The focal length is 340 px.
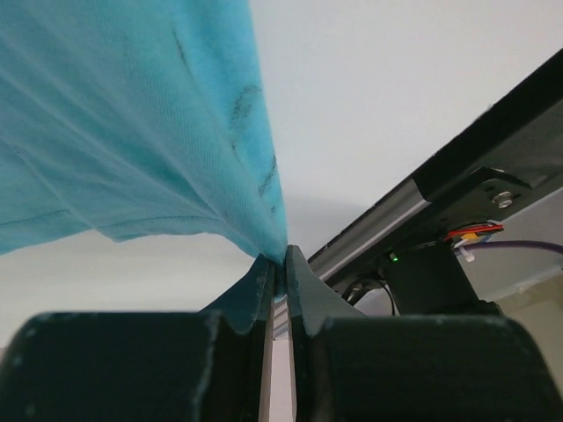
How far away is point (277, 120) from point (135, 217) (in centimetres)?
8.2

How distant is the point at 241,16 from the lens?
10.1 centimetres

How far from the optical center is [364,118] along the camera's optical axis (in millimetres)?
164

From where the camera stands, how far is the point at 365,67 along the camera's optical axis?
0.457 feet

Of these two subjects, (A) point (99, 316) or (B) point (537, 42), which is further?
(B) point (537, 42)

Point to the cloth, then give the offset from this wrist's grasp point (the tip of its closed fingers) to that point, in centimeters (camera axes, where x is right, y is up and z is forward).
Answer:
(132, 114), offset (-4.7, 4.7, -3.9)

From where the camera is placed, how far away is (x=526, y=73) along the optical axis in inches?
6.44

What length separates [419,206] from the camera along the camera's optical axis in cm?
25.4

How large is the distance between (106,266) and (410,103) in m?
0.211

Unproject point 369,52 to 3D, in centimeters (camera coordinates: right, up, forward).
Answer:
(3.4, 6.0, 13.4)

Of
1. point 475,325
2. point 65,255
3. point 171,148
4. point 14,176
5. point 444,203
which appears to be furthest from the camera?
point 444,203

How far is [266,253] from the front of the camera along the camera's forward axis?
0.427 feet

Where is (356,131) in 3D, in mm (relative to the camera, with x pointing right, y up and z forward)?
(37, 37, 171)

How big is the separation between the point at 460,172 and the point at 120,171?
0.669ft

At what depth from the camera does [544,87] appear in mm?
182

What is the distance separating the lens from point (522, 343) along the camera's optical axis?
31 mm

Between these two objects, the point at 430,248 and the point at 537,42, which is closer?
the point at 537,42

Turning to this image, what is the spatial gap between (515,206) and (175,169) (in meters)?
0.281
